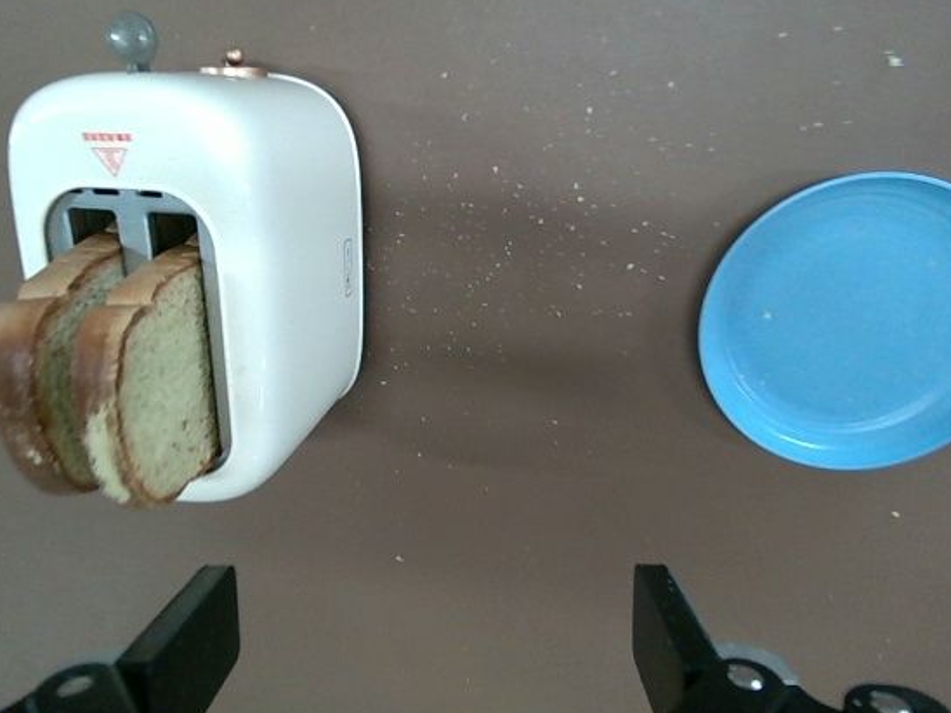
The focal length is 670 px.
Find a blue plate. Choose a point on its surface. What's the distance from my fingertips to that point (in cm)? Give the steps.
Where the fingertips would meet: pixel (437, 578), depth: about 16.4 cm
Blue plate: pixel (865, 327), depth: about 43.8 cm
Forward = object depth - fingertip depth = 43.8 - 16.4 = 27.4 cm
Right of the fingertips: about 26.3 cm
Down from the fingertips: about -6.1 cm
Straight-line distance = sqrt(forward^2 + right^2 + down^2) = sqrt(27.4^2 + 26.3^2 + (-6.1)^2) = 38.5 cm
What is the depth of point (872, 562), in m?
0.500
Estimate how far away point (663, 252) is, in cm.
44.6
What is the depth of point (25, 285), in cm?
28.7
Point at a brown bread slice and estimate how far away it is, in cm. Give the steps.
Position in the image: (32, 330)
Edge pixels: (30, 480), (60, 255)
Size in the image = sqrt((60 - 30)^2 + (480 - 255)^2) = 227 px
Physical size: about 10.0 cm
Depth = focal length * physical size / size in the image = 670 * 10.0 / 227 = 29.5 cm
